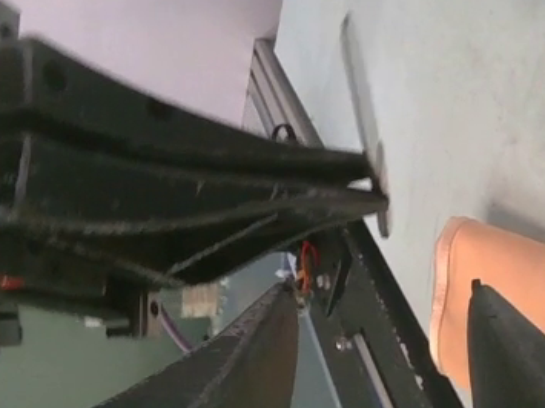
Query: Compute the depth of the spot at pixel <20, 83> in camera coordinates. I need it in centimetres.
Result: Maybe 17.7 centimetres.
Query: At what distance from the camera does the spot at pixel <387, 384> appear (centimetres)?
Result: The depth is 46.4 centimetres.
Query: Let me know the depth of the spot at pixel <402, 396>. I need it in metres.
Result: 0.438 metres from the camera.
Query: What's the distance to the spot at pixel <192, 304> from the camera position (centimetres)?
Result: The spot at pixel <192, 304> sits about 99.6 centimetres away.
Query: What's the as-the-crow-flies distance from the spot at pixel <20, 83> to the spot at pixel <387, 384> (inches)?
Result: That's roughly 14.1 inches.
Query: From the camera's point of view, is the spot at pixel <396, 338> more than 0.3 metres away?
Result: Yes.
